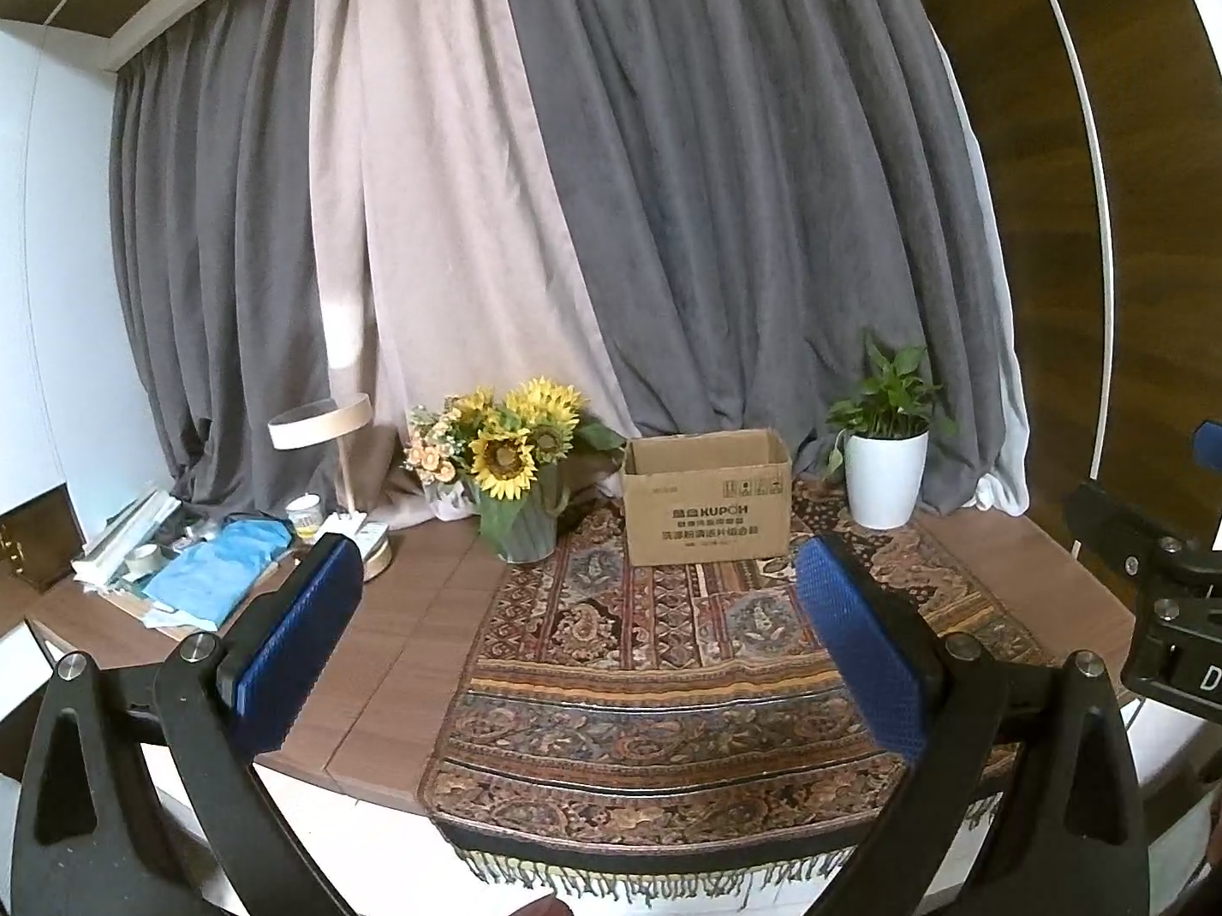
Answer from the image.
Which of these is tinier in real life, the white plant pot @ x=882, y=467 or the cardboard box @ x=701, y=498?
The white plant pot

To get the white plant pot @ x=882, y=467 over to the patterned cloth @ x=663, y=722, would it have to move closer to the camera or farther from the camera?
Closer

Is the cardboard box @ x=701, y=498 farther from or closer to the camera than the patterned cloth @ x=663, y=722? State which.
Farther

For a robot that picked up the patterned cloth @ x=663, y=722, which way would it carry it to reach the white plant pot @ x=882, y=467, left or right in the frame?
Right

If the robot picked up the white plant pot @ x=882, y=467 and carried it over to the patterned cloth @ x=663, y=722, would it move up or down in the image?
Down

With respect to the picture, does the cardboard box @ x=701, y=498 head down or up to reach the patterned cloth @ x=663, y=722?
Down

